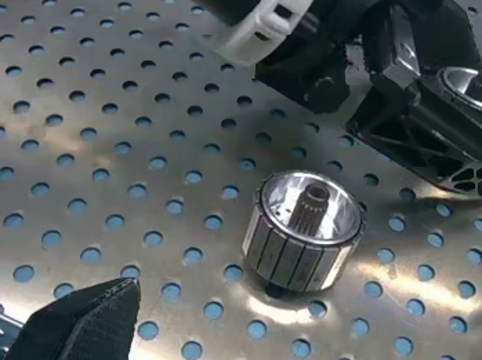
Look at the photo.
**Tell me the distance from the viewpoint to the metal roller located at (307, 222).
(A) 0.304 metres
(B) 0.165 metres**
B

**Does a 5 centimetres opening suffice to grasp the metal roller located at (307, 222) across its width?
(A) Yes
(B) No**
A

